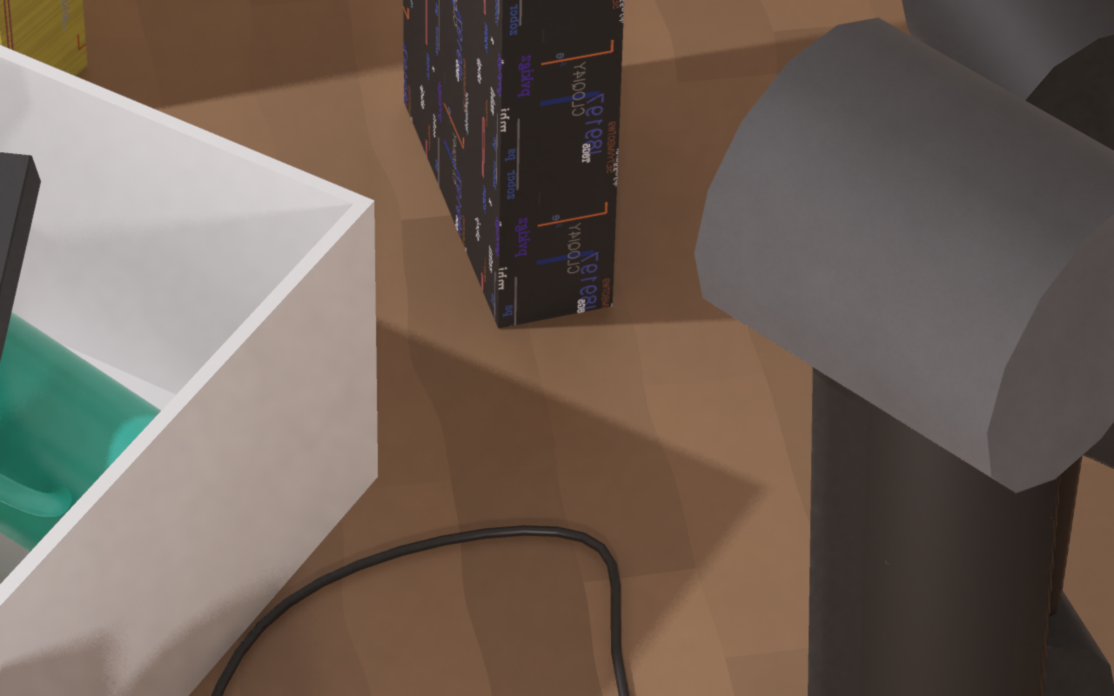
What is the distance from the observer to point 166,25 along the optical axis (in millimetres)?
2211

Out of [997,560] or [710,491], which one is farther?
[710,491]

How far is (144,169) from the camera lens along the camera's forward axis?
192.7cm

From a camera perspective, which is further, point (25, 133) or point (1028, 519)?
point (25, 133)

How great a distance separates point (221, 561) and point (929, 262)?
2.674 ft

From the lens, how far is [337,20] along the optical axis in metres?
2.217

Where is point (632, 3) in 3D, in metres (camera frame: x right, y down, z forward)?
(0.038, -0.176, 2.231)

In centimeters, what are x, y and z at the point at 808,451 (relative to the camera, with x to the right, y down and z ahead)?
(11.5, 4.7, 200.4)

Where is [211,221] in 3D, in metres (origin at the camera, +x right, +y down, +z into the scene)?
(-0.152, -0.056, 1.925)

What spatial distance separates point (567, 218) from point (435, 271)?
3.67 inches

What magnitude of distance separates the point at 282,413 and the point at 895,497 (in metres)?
0.729

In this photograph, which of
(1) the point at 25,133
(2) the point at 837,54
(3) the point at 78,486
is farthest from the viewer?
(1) the point at 25,133

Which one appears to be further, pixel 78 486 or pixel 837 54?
pixel 78 486

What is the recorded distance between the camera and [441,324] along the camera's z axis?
2.059 m

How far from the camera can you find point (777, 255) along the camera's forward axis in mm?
1122

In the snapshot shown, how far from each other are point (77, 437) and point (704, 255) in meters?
0.746

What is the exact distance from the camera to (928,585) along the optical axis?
46.90 inches

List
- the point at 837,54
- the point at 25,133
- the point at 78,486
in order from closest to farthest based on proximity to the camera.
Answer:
the point at 837,54
the point at 78,486
the point at 25,133

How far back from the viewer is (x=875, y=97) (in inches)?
44.08

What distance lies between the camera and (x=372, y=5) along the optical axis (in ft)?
7.302

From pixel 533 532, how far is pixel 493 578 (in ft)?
0.102

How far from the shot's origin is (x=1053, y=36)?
1481 mm

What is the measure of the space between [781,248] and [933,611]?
0.134 meters
